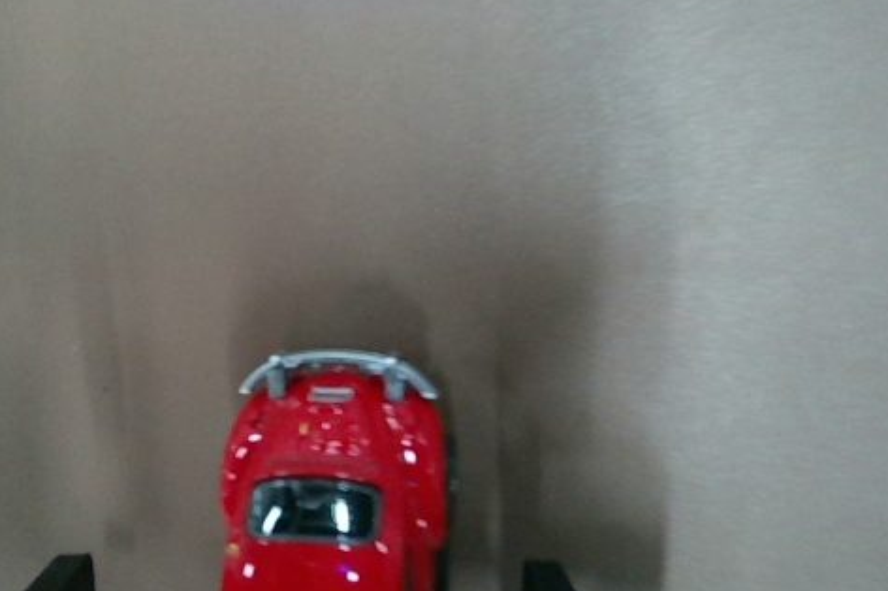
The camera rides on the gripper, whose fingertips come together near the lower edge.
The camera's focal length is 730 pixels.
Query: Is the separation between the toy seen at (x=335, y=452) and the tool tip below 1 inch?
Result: nope
